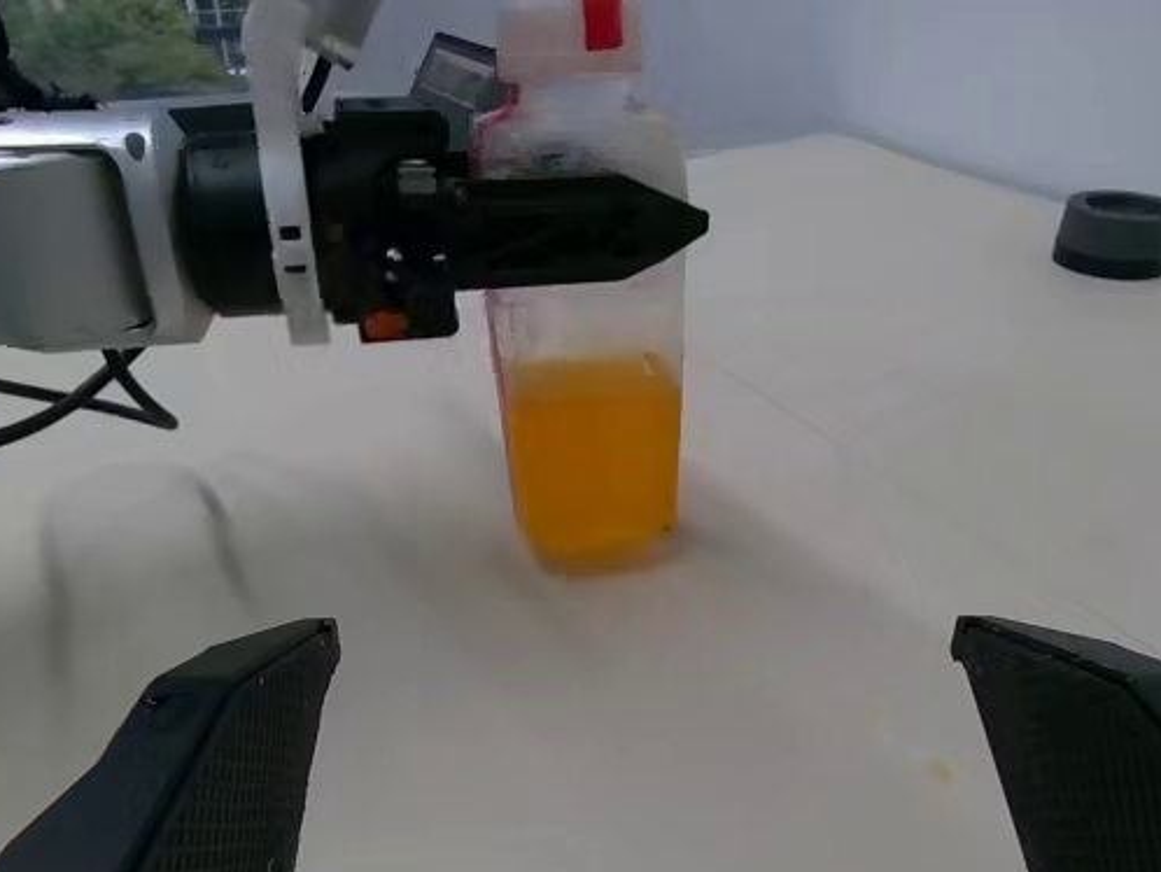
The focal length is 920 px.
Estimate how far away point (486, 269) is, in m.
0.262
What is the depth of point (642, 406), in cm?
30.3
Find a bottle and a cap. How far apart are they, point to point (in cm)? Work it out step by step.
Bottle: at (583, 355), depth ~ 28.6 cm
Cap: at (549, 36), depth ~ 24.7 cm
Gap across the image ~ 7.9 cm
Depth gap = 28.6 - 24.7 = 3.9 cm
Distance = sqrt(gap across the image**2 + depth gap**2) = sqrt(7.9**2 + 3.9**2) = 8.8 cm
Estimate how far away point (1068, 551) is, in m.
0.324
